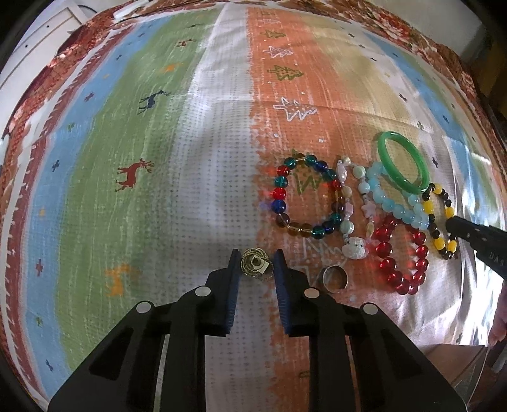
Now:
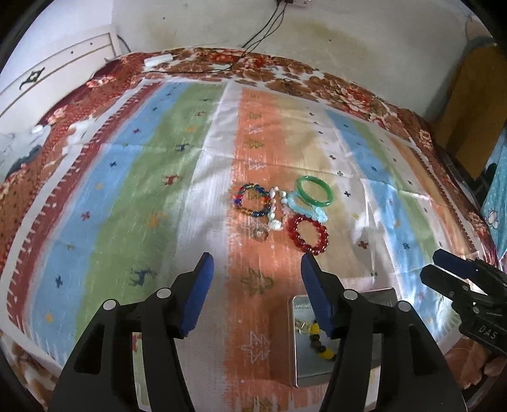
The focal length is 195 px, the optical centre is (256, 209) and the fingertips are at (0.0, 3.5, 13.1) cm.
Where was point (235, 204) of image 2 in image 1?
[273, 213]
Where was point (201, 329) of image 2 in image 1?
out of view
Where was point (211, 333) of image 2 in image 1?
out of view
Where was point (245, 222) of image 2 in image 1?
[297, 252]
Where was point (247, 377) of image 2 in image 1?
out of view
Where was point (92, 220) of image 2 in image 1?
[46, 276]
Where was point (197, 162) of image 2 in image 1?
[178, 122]
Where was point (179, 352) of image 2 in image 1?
out of view
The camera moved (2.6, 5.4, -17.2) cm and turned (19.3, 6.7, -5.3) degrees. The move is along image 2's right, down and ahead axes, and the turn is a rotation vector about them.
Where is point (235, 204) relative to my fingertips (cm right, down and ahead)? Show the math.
In image 1: (273, 213)
Lens distortion: small
Corrected for the turn = (273, 213) rotated by (-19.3, -6.7, 5.3) degrees = (247, 282)
Disparity in y = 282 - 204 = 78 px
Pixels from centre = 282 - 209 = 73 px
Depth = (focal length * move down - pixels from centre * move ahead) / disparity = (195 * 5.4 - 73 * (-17.2)) / 78 = (1053 - (-1255.6)) / 78 = 2308.6 / 78 = 29.6 cm
Right of the camera = (x - centre x) * depth / focal length = (235 - 256) * 29.6 / 195 = -3.2 cm
Down from the camera = (y - centre y) * depth / focal length = (204 - 209) * 29.6 / 195 = -0.8 cm
From the fingertips = (right, down, depth) - fingertips = (-3.2, -0.8, 29.6) - (0.0, 3.5, 13.1) = (-3.2, -4.3, 16.5) cm
Would closing now pinch that exact spot? no
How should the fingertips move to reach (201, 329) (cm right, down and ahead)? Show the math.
In image 1: out of view, so can't triangulate
Depth by eye ~ 17.7 cm
Right of the camera ~ -6.0 cm
Down from the camera ~ 13.0 cm
From the fingertips = (right, down, depth) - fingertips = (-6.0, 13.0, 17.7) - (0.0, 3.5, 13.1) = (-6.0, 9.5, 4.6) cm
Would closing now pinch that exact spot? no
